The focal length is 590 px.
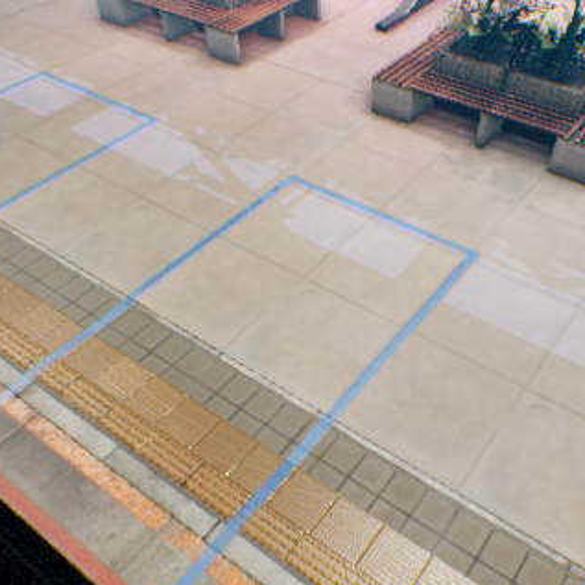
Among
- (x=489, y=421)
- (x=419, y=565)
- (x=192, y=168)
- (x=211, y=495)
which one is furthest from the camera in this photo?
(x=192, y=168)

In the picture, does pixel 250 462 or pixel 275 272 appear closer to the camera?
pixel 250 462

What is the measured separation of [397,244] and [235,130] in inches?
154

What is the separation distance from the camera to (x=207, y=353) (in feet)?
22.2

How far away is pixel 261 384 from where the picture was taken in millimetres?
6386

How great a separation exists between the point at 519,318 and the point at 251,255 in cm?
348

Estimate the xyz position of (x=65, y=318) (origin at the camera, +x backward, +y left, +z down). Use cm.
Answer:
(-733, 270, 36)

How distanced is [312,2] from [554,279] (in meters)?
8.75

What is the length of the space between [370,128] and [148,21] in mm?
6508

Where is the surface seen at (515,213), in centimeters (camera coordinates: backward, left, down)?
(-829, -315, -107)

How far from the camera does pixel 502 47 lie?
10154 millimetres

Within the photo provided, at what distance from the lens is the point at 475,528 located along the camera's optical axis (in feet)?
16.4

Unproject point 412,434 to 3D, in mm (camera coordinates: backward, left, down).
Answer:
(-5746, -1218, 1449)

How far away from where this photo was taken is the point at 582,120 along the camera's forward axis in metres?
8.78

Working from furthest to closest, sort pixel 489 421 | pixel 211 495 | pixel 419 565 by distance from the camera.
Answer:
1. pixel 489 421
2. pixel 211 495
3. pixel 419 565

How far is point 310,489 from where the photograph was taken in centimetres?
540

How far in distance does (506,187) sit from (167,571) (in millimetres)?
6933

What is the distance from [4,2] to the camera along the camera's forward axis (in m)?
15.0

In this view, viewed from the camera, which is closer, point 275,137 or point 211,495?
point 211,495

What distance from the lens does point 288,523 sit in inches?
203

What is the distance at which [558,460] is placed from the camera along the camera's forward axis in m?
5.41

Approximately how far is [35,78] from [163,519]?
31.9 ft

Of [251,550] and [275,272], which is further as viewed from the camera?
[275,272]
